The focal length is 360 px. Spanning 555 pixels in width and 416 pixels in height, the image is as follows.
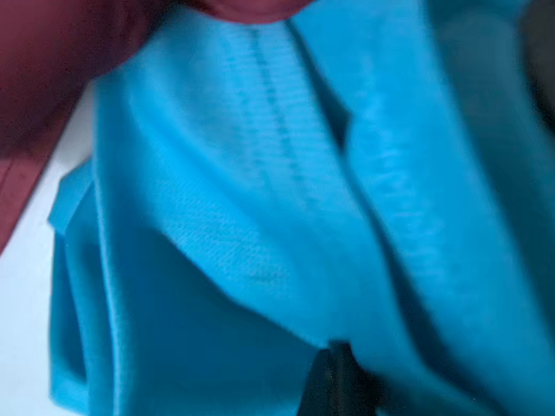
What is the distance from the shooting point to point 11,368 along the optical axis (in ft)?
0.50

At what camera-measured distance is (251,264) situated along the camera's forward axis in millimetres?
97

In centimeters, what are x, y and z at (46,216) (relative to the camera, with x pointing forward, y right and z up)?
(13.9, -7.8, -0.2)

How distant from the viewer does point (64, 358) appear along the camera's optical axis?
0.14 meters

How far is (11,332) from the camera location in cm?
15.0

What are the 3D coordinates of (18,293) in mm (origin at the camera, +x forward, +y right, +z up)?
(147, -89, -27)

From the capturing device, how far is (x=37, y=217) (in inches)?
5.55

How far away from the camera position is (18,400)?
15.2 centimetres

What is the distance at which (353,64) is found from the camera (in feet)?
0.21

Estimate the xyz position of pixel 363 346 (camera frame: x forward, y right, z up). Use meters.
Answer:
(0.088, 0.021, -0.031)

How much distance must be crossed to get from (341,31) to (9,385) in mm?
164

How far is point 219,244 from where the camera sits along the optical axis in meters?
0.10

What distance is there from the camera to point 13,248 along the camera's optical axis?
0.15 metres
